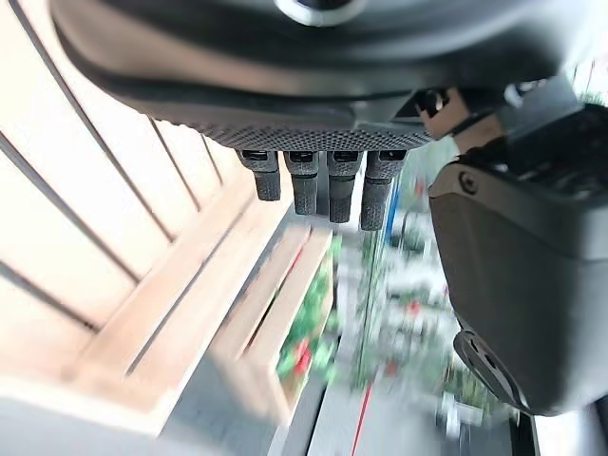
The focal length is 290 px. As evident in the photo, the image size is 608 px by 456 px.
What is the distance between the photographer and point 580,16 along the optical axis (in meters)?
0.04

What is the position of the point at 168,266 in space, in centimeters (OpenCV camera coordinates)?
(-21.7, 4.1, 41.7)

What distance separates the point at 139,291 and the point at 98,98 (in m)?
0.24

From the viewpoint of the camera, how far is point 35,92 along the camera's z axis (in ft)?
0.78

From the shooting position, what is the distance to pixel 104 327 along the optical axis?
14.22 inches

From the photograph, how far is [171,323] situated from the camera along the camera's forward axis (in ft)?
1.21

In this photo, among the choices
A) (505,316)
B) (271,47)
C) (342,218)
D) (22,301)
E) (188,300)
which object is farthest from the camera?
(188,300)

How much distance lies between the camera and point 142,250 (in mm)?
385

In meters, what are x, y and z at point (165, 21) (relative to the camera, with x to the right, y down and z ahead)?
(-0.021, -0.030, 0.040)

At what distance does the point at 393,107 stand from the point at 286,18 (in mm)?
24

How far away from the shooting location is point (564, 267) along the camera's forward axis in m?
0.05

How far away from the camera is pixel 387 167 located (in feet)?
0.41

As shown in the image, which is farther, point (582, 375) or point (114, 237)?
point (114, 237)

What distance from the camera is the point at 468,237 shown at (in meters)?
0.07

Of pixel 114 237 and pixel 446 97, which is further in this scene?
pixel 114 237

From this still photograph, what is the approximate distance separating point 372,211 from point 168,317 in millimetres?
329

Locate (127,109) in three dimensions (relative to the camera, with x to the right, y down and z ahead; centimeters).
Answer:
(-21.3, -14.4, 32.2)

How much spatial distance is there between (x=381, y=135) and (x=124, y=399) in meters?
0.38

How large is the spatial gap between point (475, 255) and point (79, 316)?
0.41 m

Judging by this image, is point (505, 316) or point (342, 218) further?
point (342, 218)

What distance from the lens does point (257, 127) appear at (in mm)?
62

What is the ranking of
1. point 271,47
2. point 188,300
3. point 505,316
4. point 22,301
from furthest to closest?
point 188,300 → point 22,301 → point 505,316 → point 271,47

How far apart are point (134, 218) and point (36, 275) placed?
0.11 metres
